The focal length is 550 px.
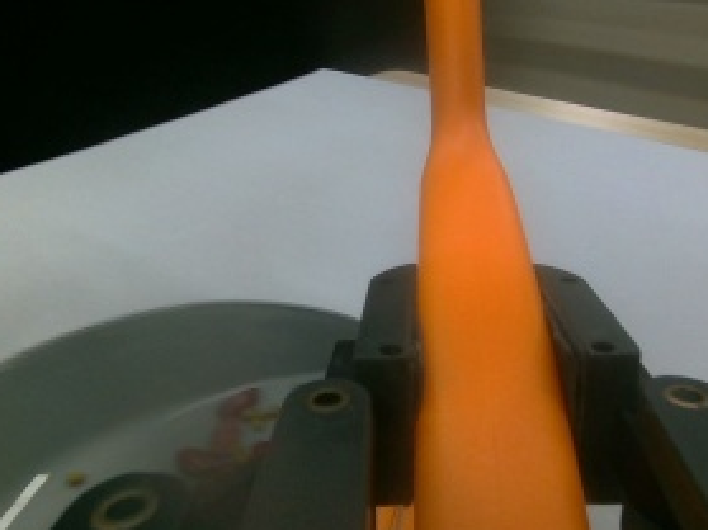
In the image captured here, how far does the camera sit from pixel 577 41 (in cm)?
136.4

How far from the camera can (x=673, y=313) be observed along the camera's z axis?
0.221m

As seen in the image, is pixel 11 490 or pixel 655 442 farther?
pixel 11 490

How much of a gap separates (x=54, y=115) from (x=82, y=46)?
0.096 m

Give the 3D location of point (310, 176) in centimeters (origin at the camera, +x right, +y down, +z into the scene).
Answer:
(-2.7, -5.9, 37.4)

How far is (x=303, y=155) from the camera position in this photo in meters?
0.406

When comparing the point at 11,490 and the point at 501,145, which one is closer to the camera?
the point at 11,490

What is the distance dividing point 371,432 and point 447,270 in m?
0.040

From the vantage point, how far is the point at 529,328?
8.5 cm

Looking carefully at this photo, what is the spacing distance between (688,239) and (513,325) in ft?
0.761

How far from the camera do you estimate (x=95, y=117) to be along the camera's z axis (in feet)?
2.635

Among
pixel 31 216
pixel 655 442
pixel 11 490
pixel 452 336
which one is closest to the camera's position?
pixel 655 442

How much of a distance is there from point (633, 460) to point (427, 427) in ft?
0.092

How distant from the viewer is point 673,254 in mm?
255

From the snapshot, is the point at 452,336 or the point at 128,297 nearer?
the point at 452,336

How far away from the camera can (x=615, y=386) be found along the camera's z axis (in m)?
0.072

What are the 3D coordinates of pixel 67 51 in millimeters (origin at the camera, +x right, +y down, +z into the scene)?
(-362, -272, 759)

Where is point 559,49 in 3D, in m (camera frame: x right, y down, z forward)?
(0.542, -0.568, 1.404)

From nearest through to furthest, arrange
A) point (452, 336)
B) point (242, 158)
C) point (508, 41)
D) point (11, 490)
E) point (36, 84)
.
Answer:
point (452, 336)
point (11, 490)
point (242, 158)
point (36, 84)
point (508, 41)

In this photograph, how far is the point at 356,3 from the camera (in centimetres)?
103.9

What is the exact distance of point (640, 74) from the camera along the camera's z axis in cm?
128.7

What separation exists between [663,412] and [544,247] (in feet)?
0.726

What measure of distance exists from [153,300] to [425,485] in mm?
229
